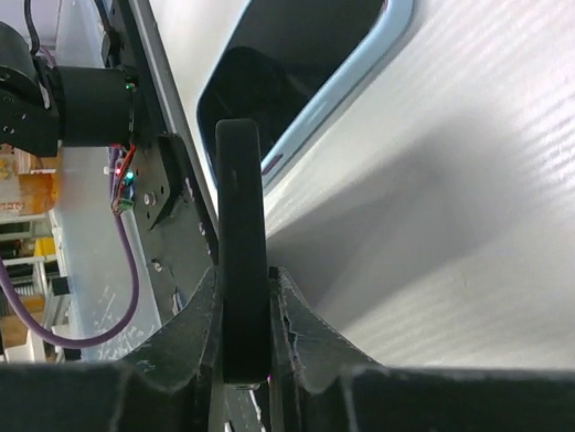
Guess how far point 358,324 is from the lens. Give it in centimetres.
20 centimetres
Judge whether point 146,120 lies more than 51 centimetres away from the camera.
no
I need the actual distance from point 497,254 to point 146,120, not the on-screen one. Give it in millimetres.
282 millimetres
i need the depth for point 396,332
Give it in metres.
0.18 metres
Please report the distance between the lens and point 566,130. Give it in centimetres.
13 centimetres
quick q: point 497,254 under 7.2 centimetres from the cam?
no
